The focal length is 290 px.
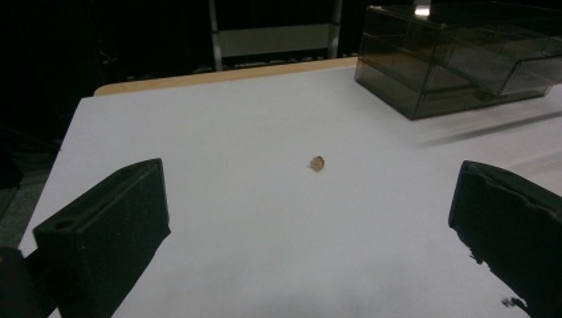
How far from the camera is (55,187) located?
24.6 cm

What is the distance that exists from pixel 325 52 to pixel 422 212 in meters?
2.075

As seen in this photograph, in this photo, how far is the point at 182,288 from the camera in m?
0.174

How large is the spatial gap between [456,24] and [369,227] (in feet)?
0.764

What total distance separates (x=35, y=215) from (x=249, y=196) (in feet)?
0.544

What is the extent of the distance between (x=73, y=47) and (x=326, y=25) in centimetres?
151.4

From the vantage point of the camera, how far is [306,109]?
365mm

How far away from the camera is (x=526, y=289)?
2.60 inches

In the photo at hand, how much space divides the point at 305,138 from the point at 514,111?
28.4 centimetres

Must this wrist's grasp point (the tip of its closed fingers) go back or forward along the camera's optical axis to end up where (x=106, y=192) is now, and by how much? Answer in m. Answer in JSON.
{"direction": "back", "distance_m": 0.046}

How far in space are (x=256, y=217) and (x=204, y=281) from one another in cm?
5.9

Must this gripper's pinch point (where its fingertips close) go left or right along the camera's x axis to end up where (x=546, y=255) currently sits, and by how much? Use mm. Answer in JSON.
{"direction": "right", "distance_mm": 47}

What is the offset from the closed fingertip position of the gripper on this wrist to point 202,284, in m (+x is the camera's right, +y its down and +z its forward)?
(-0.058, 0.070, 0.063)

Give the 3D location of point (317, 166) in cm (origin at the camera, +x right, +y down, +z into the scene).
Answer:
(3.3, 0.6, 26.5)

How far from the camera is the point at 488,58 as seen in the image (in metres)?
0.251

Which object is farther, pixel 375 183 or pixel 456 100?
pixel 456 100

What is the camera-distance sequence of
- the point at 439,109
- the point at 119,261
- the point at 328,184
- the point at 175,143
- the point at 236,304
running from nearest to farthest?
the point at 119,261, the point at 236,304, the point at 328,184, the point at 175,143, the point at 439,109

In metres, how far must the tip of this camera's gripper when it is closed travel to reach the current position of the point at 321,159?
0.154

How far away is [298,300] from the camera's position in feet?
0.557

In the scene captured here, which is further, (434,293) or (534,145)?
(534,145)

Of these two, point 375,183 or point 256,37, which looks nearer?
point 375,183

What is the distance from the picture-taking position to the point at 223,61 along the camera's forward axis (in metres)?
1.907

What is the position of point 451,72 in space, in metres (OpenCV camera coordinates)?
(0.173, -0.088, 0.290)

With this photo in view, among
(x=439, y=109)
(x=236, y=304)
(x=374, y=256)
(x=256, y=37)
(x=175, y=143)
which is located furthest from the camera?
(x=256, y=37)

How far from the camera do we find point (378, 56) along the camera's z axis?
14.89 inches

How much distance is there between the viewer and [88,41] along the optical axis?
1.228 metres

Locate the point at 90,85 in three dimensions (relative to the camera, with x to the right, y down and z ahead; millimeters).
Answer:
(-875, -340, 1312)
